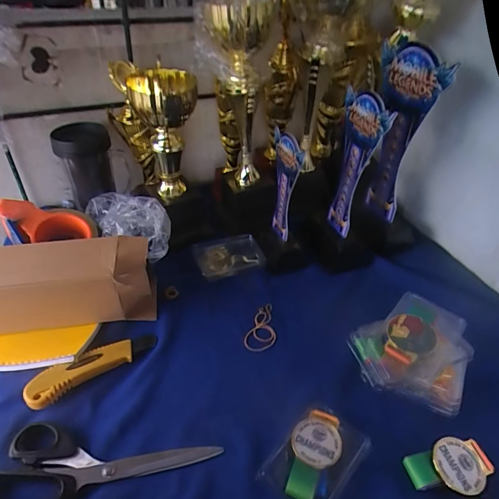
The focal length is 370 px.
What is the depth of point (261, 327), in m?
0.500
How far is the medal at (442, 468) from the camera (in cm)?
36.4
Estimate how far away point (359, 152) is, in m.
0.532
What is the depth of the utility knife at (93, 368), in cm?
44.5
